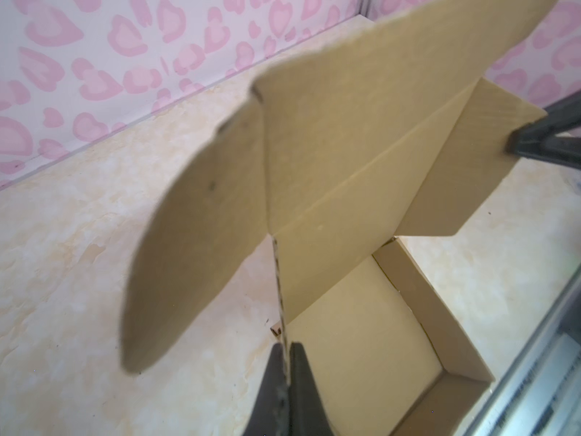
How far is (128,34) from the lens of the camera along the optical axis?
0.437 m

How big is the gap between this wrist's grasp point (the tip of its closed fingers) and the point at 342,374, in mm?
214

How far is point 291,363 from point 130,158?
522 mm

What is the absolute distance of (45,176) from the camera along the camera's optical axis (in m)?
0.450

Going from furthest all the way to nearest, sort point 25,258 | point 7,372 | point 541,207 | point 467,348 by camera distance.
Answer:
point 541,207 > point 25,258 > point 7,372 > point 467,348

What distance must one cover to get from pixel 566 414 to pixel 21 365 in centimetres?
67.7

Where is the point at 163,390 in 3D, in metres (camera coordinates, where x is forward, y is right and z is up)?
(0.301, -0.158, -0.200)

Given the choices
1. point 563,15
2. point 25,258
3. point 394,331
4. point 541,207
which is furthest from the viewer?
point 563,15

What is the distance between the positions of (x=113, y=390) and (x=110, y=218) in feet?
0.802

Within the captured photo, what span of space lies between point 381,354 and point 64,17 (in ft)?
2.105

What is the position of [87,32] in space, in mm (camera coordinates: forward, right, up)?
(402, -341, 292)

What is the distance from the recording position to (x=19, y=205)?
421 mm

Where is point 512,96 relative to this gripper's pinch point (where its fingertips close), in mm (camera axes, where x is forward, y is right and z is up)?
(43, 125, 114)

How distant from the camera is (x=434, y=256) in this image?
1.255 feet

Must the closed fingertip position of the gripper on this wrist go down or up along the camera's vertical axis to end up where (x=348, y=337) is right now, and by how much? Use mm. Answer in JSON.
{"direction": "down", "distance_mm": 77}

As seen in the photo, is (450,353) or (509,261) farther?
(509,261)

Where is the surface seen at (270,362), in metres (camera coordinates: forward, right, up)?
(0.081, -0.007, -0.045)

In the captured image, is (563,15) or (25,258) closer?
(25,258)

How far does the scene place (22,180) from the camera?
1.461 ft

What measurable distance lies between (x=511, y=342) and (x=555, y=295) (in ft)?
0.336

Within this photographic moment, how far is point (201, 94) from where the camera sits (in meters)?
0.555

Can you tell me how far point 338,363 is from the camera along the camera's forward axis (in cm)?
27.1

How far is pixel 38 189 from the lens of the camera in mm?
437

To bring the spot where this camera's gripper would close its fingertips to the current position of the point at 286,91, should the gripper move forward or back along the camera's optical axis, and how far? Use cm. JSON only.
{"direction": "back", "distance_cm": 5.1}

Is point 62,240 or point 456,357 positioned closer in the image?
point 456,357

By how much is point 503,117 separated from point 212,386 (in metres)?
0.372

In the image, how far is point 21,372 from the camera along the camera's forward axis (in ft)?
1.012
